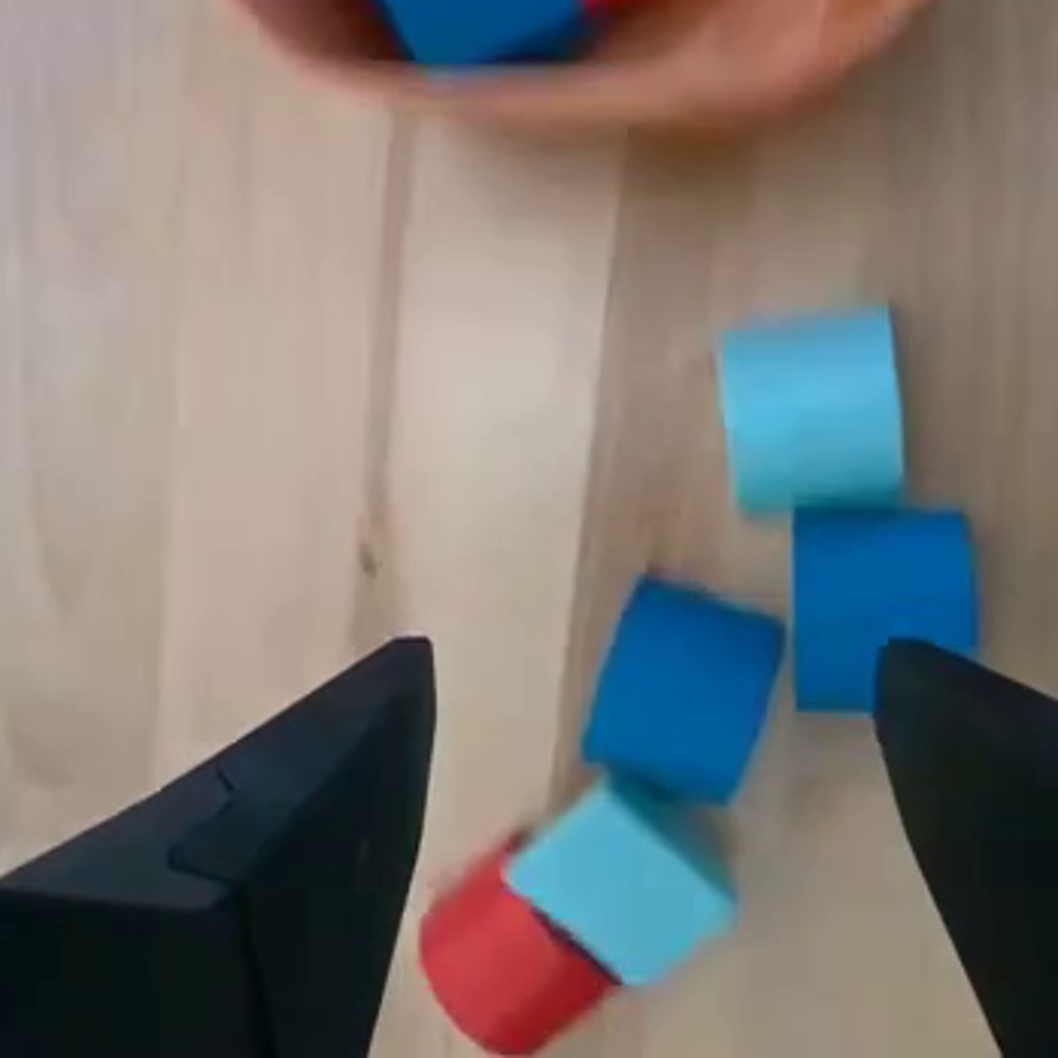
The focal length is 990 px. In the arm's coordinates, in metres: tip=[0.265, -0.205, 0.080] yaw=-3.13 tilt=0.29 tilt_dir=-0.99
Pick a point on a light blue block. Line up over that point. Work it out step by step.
Light blue block: pixel (807, 365)
Where the gripper would land: (678, 574)
Gap right in the image: about 0.022 m
Gap up in the image: about 0.040 m
Image right, in the arm's axes = (cos(yaw), sin(yaw)) = (cos(-3.13), sin(-3.13)) = (-1.000, -0.012)
Image up, in the arm's axes = (-sin(yaw), cos(yaw)) = (0.012, -1.000)
Move = gap right * image right + gap up * image up = 0.022 * (-1.000, -0.012) + 0.040 * (0.012, -1.000) = (-0.022, -0.040) m
Target = tip + move = (0.265, -0.205) + (-0.022, -0.040) = (0.243, -0.245) m
Distance to move = sqrt((-0.022)^2 + (-0.040)^2) = 0.046 m
Lined up already (within 0.02 m)? 0.046 >= 0.02, so no
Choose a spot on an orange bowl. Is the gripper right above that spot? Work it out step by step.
Orange bowl: pixel (747, 37)
Where the gripper would land: (678, 574)
Gap right in the image: about 0.011 m
Gap up in the image: about 0.101 m
Image right, in the arm's axes = (cos(yaw), sin(yaw)) = (cos(-3.13), sin(-3.13)) = (-1.000, -0.012)
Image up, in the arm's axes = (-sin(yaw), cos(yaw)) = (0.012, -1.000)
Move = gap right * image right + gap up * image up = 0.011 * (-1.000, -0.012) + 0.101 * (0.012, -1.000) = (-0.010, -0.101) m
Target = tip + move = (0.265, -0.205) + (-0.010, -0.101) = (0.255, -0.306) m
Distance to move = sqrt((-0.010)^2 + (-0.101)^2) = 0.101 m
Lined up (within 0.02 m)? 0.101 >= 0.02, so no
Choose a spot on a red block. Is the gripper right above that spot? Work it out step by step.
Red block: pixel (519, 983)
Where the gripper would land: (678, 574)
Gap right in the image: about -0.029 m
Gap up in the image: about -0.081 m
Image right, in the arm's axes = (cos(yaw), sin(yaw)) = (cos(-3.13), sin(-3.13)) = (-1.000, -0.012)
Image up, in the arm's axes = (-sin(yaw), cos(yaw)) = (0.012, -1.000)
Move = gap right * image right + gap up * image up = -0.029 * (-1.000, -0.012) + (-0.081) * (0.012, -1.000) = (0.028, 0.081) m
Target = tip + move = (0.265, -0.205) + (0.028, 0.081) = (0.293, -0.124) m
Distance to move = sqrt(0.028^2 + 0.081^2) = 0.086 m
Lined up (within 0.02 m)? 0.086 >= 0.02, so no
